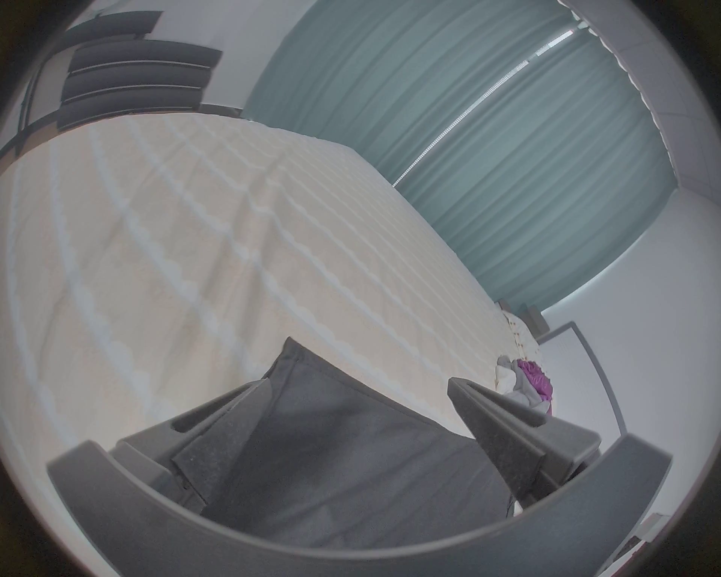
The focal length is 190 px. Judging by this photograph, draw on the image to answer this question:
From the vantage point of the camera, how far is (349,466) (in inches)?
5.25

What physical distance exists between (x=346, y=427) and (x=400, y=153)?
5.183 ft

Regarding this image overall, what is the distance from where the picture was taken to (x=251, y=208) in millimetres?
237

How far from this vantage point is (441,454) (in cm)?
19.8

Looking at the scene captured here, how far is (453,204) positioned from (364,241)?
122.7 cm

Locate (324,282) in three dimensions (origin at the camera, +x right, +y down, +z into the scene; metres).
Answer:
(-0.047, -0.008, 0.255)

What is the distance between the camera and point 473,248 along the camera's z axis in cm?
138.4

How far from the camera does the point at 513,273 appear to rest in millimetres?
1376

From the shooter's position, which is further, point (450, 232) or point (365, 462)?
point (450, 232)

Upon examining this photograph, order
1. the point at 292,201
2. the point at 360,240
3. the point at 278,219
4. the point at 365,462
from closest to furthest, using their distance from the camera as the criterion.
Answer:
1. the point at 365,462
2. the point at 278,219
3. the point at 292,201
4. the point at 360,240

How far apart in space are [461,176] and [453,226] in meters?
0.376

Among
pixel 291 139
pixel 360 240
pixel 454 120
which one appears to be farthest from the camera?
pixel 454 120

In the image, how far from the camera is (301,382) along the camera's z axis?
0.159 m

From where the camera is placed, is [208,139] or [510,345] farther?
[510,345]

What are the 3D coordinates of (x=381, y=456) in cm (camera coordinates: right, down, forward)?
(2.2, 16.7, 15.6)

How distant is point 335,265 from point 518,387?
665 mm

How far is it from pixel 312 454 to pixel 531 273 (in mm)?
1936

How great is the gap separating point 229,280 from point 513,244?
175.5cm

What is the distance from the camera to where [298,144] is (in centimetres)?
51.3

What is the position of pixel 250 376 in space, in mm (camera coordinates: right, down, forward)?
(-89, 72, 137)

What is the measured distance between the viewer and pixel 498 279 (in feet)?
4.754

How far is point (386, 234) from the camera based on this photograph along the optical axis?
1.659 feet

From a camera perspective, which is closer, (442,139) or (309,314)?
(309,314)
